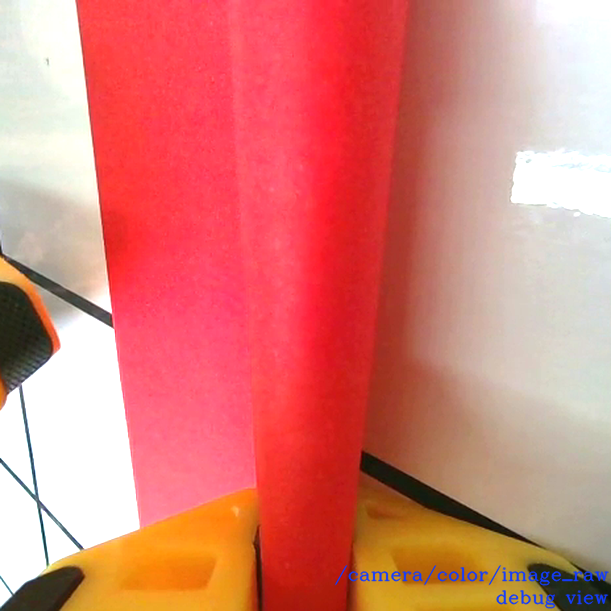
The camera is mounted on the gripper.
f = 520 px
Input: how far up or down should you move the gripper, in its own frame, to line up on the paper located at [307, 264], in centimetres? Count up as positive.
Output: +5.6
